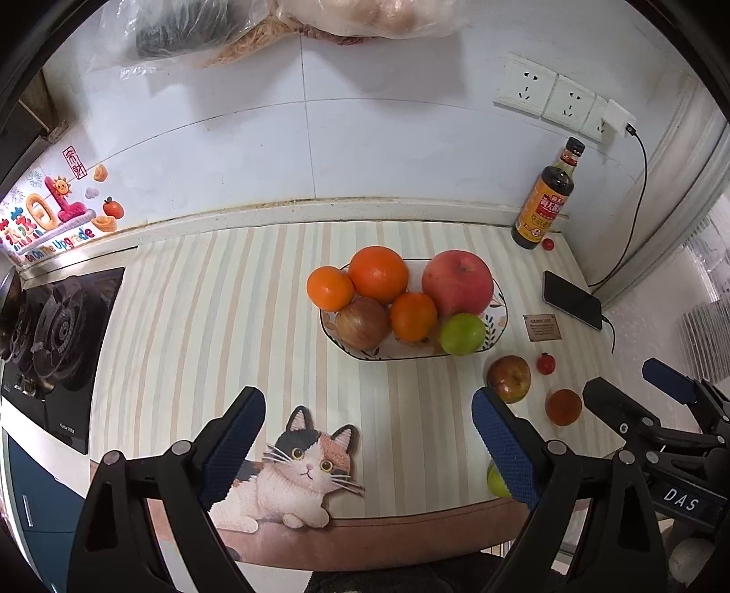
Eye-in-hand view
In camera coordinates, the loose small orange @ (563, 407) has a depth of 11.7 inches.
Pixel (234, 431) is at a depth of 3.2 inches.
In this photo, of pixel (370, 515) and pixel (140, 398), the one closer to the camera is pixel (370, 515).
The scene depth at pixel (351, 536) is 10.1 inches.
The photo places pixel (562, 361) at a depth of 14.6 inches.
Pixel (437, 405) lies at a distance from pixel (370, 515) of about 6.6 inches.
